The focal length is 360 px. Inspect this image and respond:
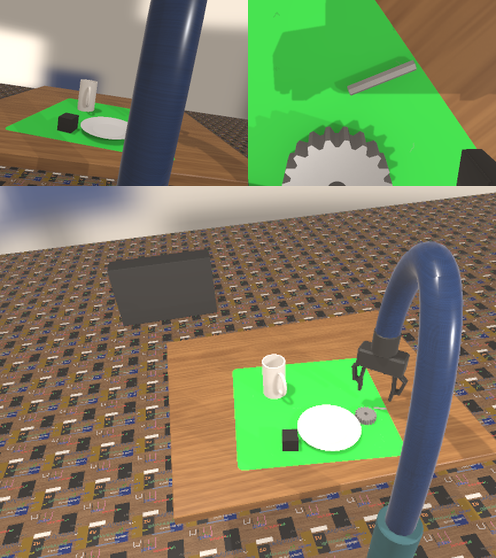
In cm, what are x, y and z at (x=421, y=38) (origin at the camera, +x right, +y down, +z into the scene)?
(2.3, -2.5, 17.6)

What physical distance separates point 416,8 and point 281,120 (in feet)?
0.277

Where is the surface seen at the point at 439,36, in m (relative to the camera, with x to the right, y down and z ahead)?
(0.031, -0.026, 0.177)

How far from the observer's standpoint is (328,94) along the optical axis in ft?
0.586

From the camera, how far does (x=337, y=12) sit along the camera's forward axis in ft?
0.550

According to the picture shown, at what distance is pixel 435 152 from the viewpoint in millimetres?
195

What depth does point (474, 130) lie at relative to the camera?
0.193 m

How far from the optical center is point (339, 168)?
172 mm

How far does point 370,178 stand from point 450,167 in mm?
48

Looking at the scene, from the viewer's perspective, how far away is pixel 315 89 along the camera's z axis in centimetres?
17.7

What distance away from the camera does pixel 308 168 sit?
0.170m

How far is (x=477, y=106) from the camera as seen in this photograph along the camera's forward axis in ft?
0.621

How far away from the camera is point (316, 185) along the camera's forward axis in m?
0.174

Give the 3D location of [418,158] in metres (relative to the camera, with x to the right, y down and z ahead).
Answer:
(0.025, 0.035, 0.195)
